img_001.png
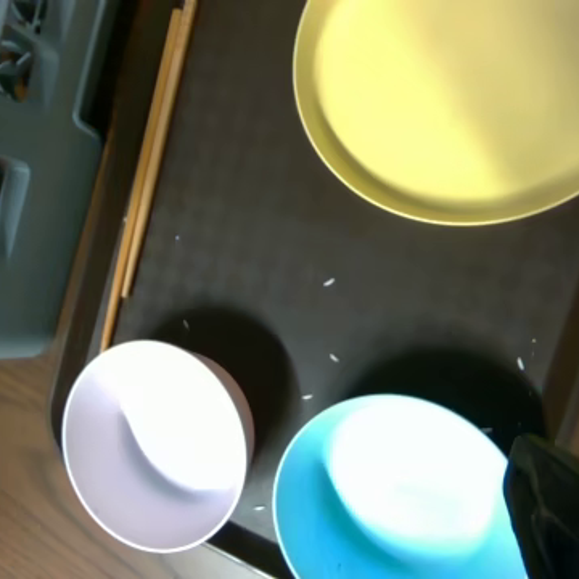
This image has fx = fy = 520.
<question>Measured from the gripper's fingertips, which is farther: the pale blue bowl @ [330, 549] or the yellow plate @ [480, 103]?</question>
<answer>yellow plate</answer>
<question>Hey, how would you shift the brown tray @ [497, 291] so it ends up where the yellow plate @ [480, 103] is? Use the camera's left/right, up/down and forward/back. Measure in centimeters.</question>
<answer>left: 0.8; up: 10.1; forward: 0.3</answer>
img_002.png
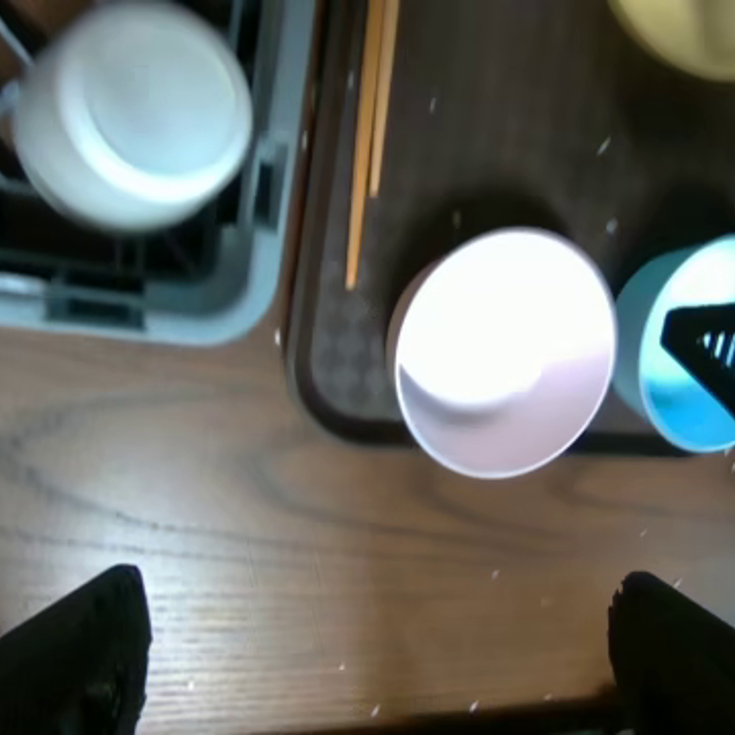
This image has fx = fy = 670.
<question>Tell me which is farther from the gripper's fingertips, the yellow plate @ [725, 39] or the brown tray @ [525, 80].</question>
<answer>yellow plate</answer>
